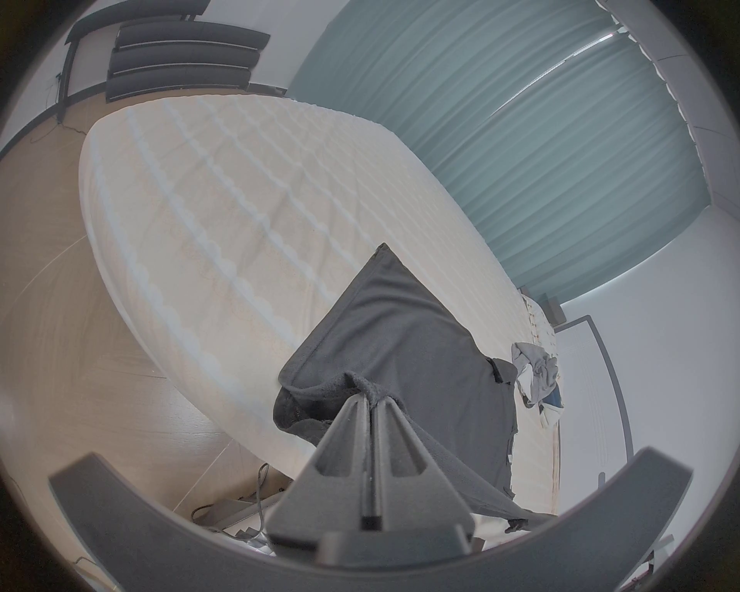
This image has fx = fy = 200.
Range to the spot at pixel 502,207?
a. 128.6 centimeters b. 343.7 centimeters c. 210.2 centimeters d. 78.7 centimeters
a
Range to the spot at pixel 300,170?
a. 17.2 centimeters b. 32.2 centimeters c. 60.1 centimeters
b
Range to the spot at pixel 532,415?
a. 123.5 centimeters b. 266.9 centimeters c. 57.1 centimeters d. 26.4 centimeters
c
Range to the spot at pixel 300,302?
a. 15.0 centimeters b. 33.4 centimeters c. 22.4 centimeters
c
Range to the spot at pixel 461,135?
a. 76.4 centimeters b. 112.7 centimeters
b
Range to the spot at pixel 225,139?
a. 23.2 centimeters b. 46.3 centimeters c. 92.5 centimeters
a
